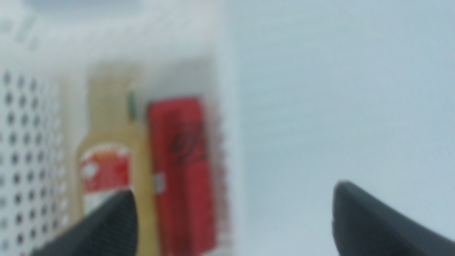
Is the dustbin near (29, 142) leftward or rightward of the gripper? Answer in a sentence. In this image, the dustbin near (29, 142) sits on the gripper's left.
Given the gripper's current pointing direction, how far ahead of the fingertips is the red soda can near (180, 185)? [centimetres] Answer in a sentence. Depth-wise, along the approach, the red soda can near (180, 185) lies in front of the fingers by 13.1 centimetres.
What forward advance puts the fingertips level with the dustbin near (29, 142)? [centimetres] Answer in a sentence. For the fingertips to be even with the dustbin near (29, 142), the arm must advance 14.6 centimetres.
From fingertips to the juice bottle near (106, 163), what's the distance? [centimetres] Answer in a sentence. The straight-line distance between the gripper tips and the juice bottle near (106, 163) is 16.7 centimetres.
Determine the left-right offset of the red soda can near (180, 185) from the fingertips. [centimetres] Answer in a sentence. Taken left-right from the claw, the red soda can near (180, 185) is located 4.2 centimetres to the left.
